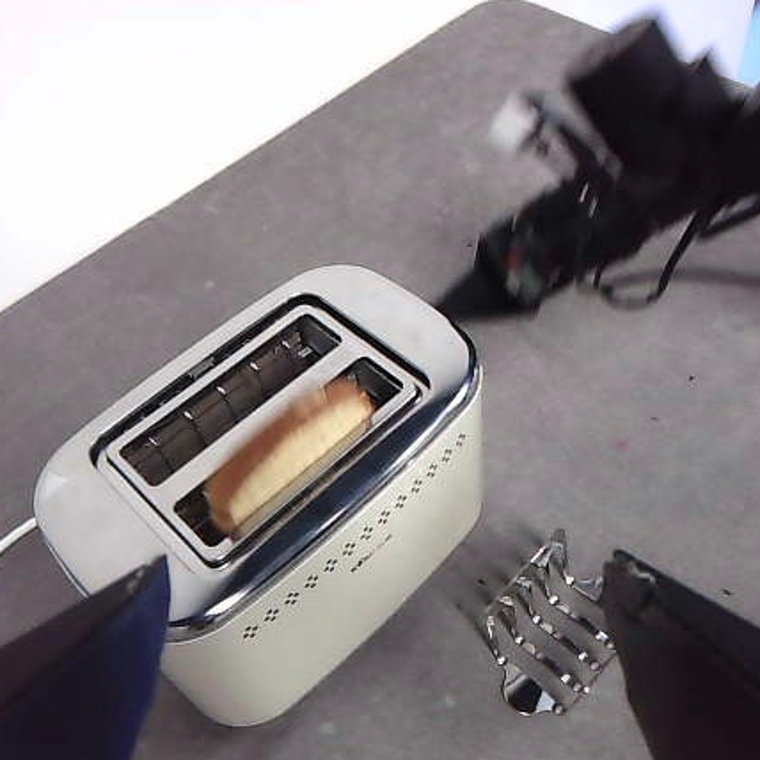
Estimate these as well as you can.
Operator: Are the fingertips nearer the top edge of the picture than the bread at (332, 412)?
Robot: No.
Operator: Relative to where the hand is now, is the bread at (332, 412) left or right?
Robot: Pretty sure it's left.
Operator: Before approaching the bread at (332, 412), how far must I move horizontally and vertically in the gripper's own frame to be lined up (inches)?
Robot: Shift 1.2 inches left and 3.1 inches down.
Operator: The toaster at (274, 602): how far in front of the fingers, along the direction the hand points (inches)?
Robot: 9.6 inches along the approach axis.
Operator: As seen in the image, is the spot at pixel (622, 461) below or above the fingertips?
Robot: The spot at pixel (622, 461) appears above the fingertips in the image.
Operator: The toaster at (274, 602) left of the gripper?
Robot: yes
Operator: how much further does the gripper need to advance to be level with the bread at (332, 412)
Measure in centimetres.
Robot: Estimated 29.4 centimetres.
